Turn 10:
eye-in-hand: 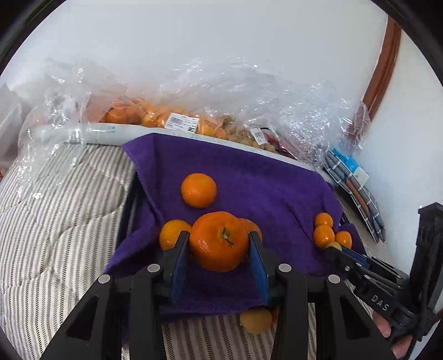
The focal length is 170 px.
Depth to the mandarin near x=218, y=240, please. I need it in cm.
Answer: 10.1
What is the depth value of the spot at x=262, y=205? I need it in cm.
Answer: 23.0
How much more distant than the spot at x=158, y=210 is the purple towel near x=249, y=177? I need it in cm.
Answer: 10.3
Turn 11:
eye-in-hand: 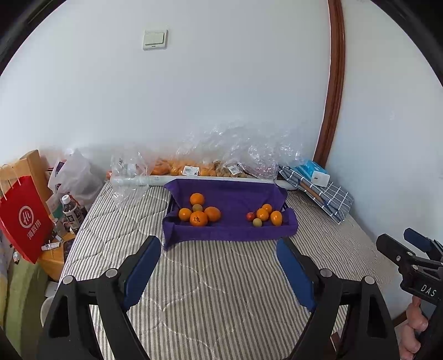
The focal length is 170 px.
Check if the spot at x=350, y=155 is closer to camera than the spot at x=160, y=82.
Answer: no
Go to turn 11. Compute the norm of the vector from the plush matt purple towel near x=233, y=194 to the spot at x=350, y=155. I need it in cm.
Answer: 57.4
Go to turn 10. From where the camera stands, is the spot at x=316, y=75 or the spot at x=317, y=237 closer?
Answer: spot at x=317, y=237
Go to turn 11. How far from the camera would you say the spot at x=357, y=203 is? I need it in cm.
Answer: 55.5
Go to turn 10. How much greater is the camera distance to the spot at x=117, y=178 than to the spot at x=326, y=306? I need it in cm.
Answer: 13.7
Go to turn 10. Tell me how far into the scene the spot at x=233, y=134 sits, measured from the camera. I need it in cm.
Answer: 31.7
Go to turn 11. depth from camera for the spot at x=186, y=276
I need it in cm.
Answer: 29.8
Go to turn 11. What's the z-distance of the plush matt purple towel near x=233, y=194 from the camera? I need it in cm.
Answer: 53.2
